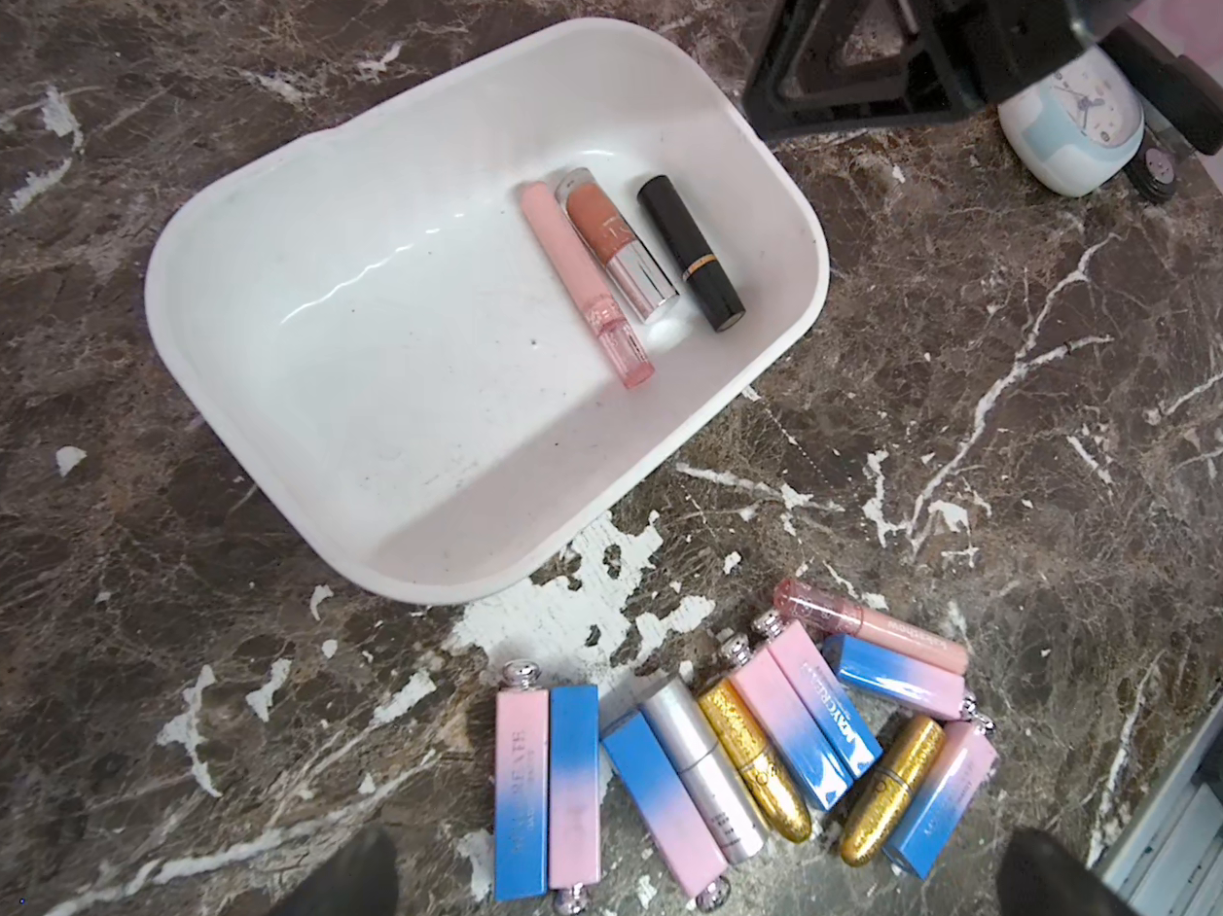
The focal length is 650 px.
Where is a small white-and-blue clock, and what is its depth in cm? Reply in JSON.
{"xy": [1068, 125], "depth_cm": 43.1}
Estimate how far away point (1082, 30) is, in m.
0.124
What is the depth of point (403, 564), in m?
0.267
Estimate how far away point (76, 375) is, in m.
0.254
